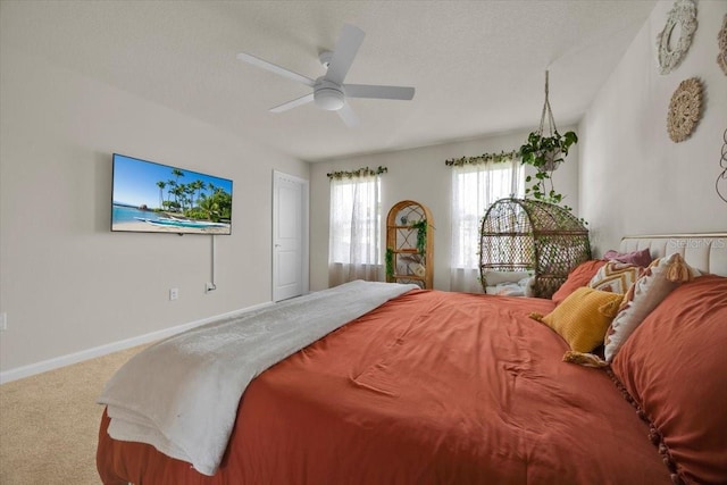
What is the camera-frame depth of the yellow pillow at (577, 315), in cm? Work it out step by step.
Edge pixels: (532, 315), (599, 346)
Actual size across the line of sight ≈ 30.5 cm
Size in the image = √((599 - 532)² + (346 - 315)²) = 74 px
Focal length ≈ 290 px
Distance = focal length · actual size / size in the image = 290 · 30.5 / 74 = 119.5 cm
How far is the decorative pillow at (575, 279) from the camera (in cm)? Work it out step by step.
Edge pixels: (554, 303), (598, 259)
Actual size across the line of sight ≈ 40.3 cm
Size in the image = √((598 - 554)² + (303 - 259)²) = 62 px
Distance = focal length · actual size / size in the image = 290 · 40.3 / 62 = 188.5 cm
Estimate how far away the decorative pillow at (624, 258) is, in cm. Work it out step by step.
Edge pixels: (604, 260), (651, 258)
Actual size across the line of sight ≈ 25.8 cm
Size in the image = √((651 - 604)² + (260 - 258)²) = 47 px
Distance = focal length · actual size / size in the image = 290 · 25.8 / 47 = 159.2 cm
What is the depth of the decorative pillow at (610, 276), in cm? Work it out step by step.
Edge pixels: (587, 285), (640, 268)
Actual size across the line of sight ≈ 26.2 cm
Size in the image = √((640 - 587)² + (285 - 268)²) = 56 px
Distance = focal length · actual size / size in the image = 290 · 26.2 / 56 = 135.7 cm
